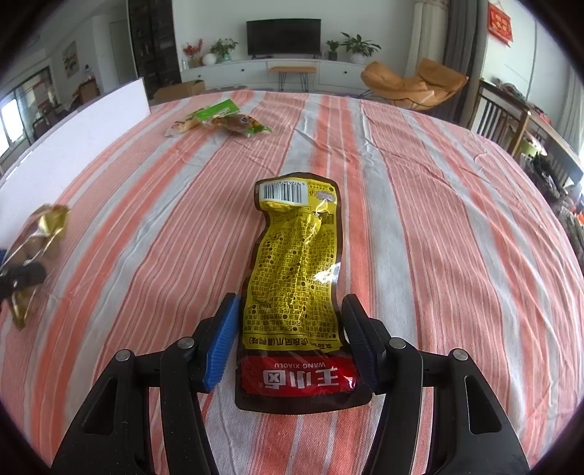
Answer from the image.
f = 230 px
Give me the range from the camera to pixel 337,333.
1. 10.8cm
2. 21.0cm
1
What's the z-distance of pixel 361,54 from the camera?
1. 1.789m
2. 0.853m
1
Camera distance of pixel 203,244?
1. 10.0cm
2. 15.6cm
2
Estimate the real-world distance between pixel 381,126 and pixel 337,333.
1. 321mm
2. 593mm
1
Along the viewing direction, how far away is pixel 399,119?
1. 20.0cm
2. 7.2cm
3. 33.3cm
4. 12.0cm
3
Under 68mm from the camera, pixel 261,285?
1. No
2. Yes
1
